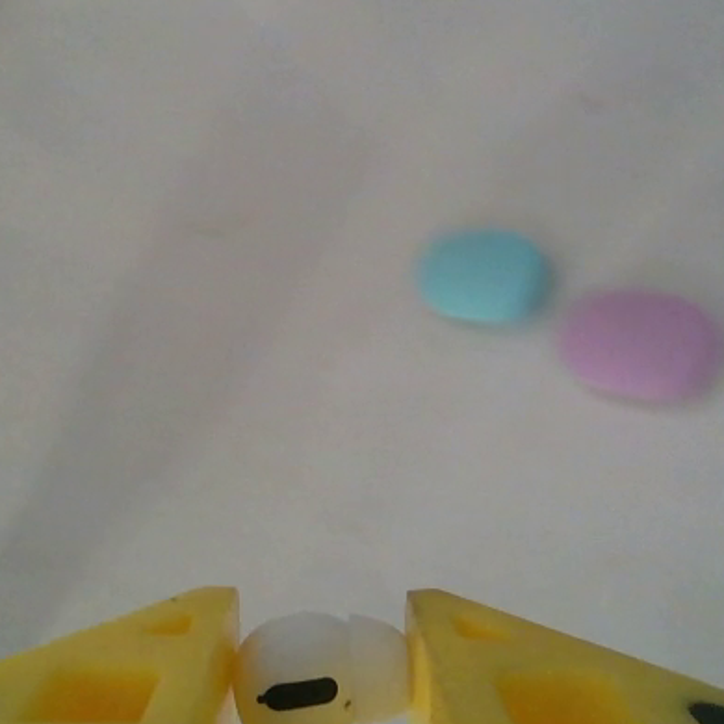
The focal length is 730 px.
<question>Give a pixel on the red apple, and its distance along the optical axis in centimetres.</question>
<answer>no red apple visible</answer>
